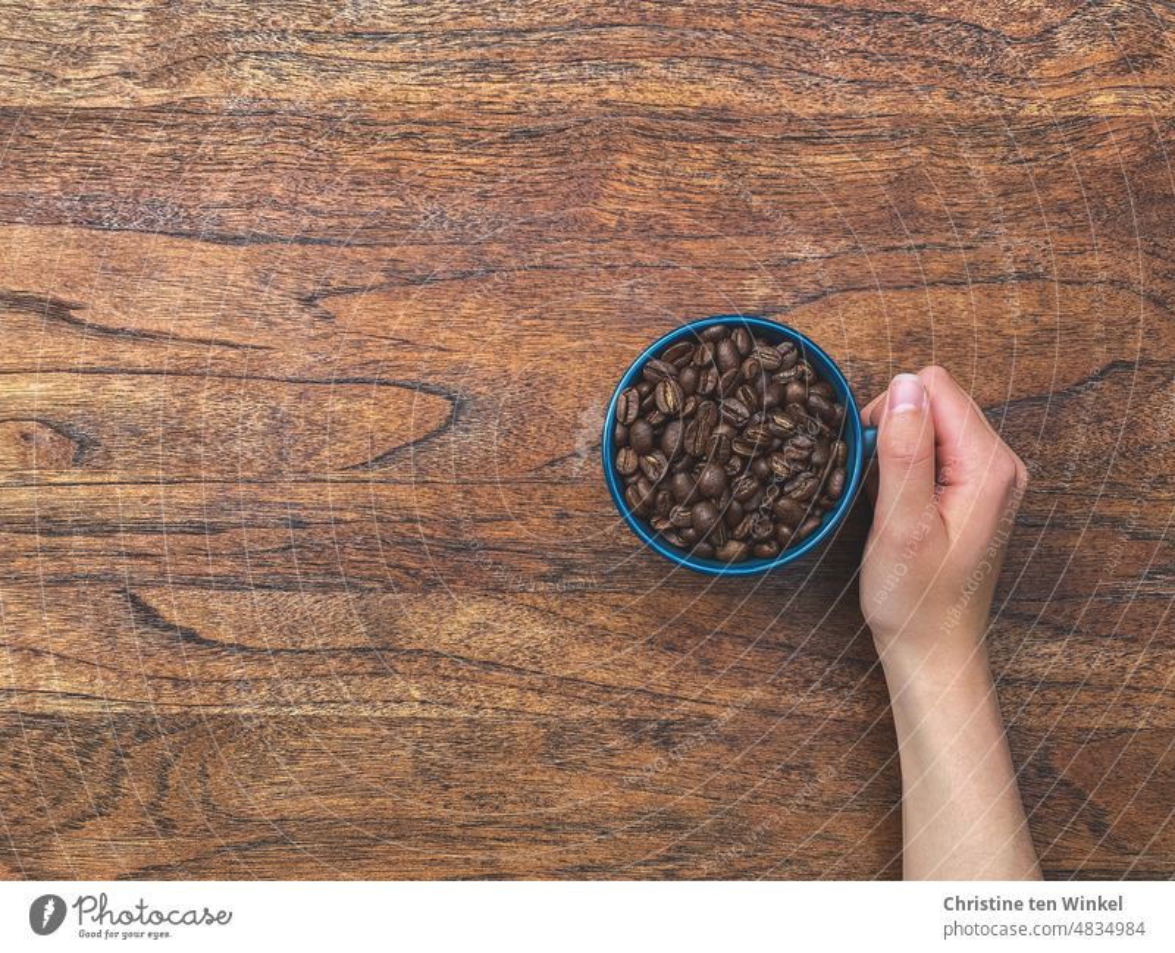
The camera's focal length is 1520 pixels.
**How far off is the pile of coffee beans at (732, 445) from whoever took this picture? Use a full sentence.**
In this image, the depth of the pile of coffee beans at (732, 445) is roughly 51.7 cm.

**What is the Euclidean distance between the pile of coffee beans at (732, 445) and the blue ceramic cup at (848, 435)? Use a full sentence.**
From the pile of coffee beans at (732, 445) to the blue ceramic cup at (848, 435) it is 4.1 cm.

**I'm about to grab the pile of coffee beans at (732, 445). How wide is it? Use a full sentence.**
The real width of the pile of coffee beans at (732, 445) is roughly 7.9 cm.

**What's the distance to the blue ceramic cup at (848, 435) from the camera position? Use a full sentence.**
Looking through the camera, the blue ceramic cup at (848, 435) is about 52.1 cm away.

**From this photo, how wide is the blue ceramic cup at (848, 435)? Use a full sentence.**
The estimated width of the blue ceramic cup at (848, 435) is 8.8 cm.

